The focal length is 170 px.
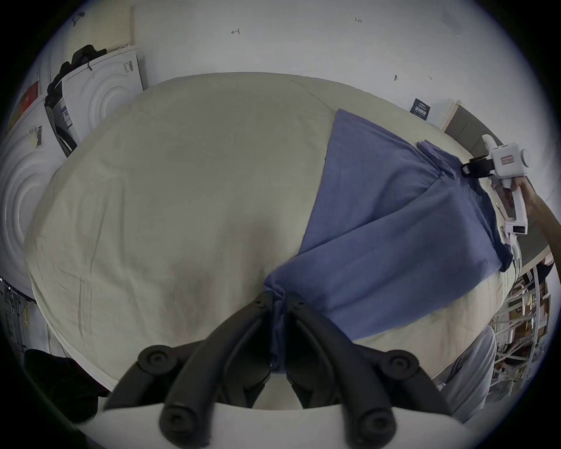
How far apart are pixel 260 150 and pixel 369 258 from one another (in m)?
0.170

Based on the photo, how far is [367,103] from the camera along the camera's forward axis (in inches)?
17.76

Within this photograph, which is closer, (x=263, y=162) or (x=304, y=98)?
(x=263, y=162)

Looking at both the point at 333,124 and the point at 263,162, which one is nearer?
the point at 263,162

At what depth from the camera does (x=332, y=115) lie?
289mm

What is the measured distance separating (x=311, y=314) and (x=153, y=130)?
0.362m

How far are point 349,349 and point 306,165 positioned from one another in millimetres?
181

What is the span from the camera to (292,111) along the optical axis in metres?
0.270

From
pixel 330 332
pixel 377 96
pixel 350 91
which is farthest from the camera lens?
pixel 377 96

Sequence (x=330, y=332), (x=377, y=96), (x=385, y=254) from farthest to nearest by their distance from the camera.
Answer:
(x=377, y=96), (x=385, y=254), (x=330, y=332)

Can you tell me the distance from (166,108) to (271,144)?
331 millimetres

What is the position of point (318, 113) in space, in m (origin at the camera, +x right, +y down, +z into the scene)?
(0.076, -0.225, 0.280)

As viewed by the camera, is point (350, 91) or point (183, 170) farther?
point (350, 91)

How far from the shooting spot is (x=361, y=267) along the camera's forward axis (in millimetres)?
131

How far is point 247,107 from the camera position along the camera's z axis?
0.871 feet

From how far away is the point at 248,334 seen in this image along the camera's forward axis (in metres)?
0.065

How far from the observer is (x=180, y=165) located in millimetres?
167

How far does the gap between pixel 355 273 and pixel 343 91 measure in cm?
71.2

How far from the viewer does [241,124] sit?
224 millimetres

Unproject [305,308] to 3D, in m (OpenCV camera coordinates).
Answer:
(0.013, 0.046, 0.084)

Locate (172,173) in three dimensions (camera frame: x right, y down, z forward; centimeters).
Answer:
(-12.5, -6.0, 16.0)

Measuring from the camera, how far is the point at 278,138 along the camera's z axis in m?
0.209

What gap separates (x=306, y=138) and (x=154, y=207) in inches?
8.47
